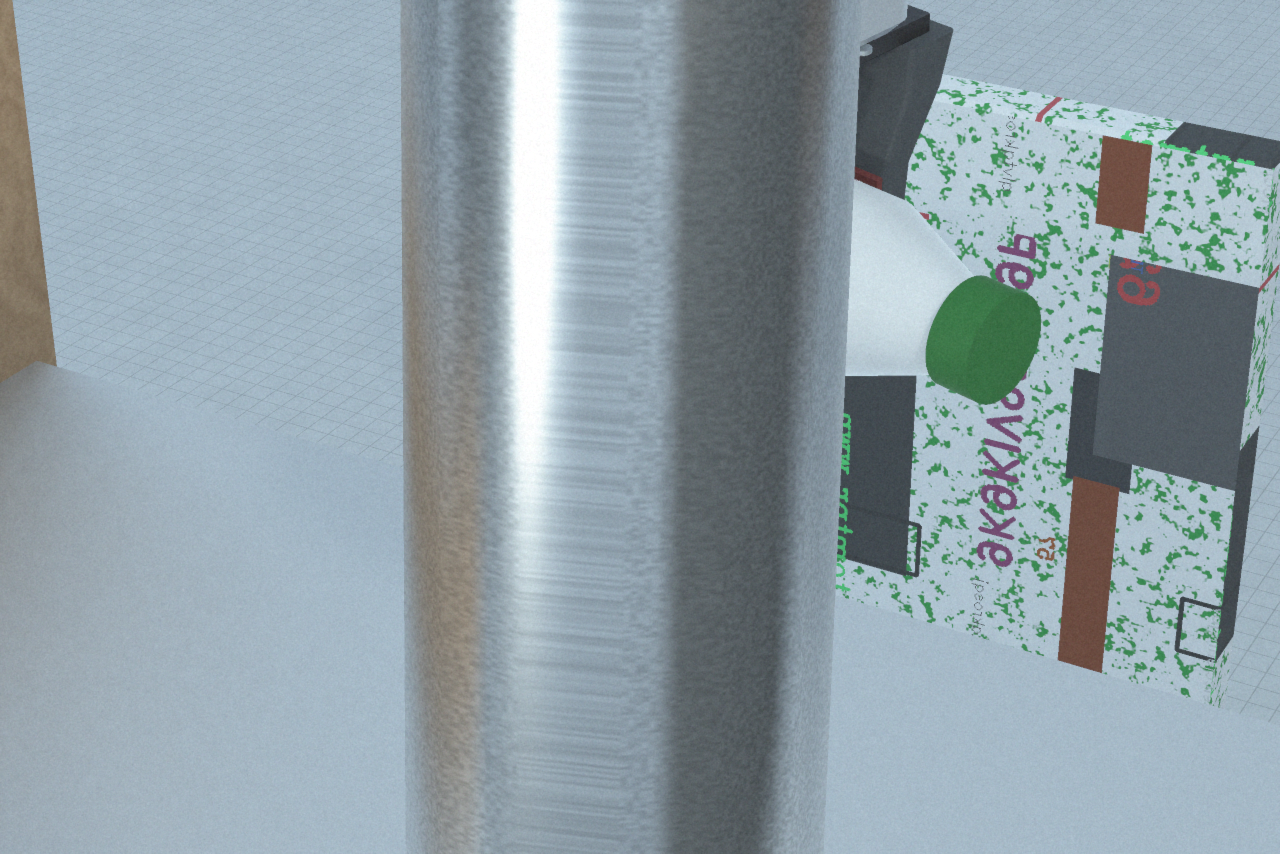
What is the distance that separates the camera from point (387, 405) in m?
3.011

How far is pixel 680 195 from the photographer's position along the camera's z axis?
1.069ft

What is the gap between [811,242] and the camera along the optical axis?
338mm

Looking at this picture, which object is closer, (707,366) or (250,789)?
(707,366)

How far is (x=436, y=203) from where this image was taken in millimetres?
337

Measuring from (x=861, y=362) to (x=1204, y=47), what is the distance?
3373 millimetres

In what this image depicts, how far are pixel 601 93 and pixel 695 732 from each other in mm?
84

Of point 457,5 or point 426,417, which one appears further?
point 426,417

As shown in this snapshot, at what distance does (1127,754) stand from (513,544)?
0.610 metres

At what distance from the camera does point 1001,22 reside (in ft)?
13.228

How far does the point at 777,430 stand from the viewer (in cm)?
34.2

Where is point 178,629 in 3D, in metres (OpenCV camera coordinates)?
(-0.167, 0.073, 0.985)

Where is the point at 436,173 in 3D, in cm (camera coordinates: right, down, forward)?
(-2.5, -3.1, 33.6)

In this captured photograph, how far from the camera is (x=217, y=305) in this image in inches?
127.04

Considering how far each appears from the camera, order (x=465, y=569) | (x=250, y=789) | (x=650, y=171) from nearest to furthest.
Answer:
(x=650, y=171) < (x=465, y=569) < (x=250, y=789)

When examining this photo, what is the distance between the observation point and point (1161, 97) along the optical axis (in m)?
3.778

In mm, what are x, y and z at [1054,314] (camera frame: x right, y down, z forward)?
(296, -80, 1951)

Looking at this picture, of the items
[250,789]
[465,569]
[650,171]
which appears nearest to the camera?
[650,171]

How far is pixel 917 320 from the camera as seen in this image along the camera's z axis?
68.3 cm

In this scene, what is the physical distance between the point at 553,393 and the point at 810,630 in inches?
2.01

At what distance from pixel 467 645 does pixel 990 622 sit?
177.6 cm
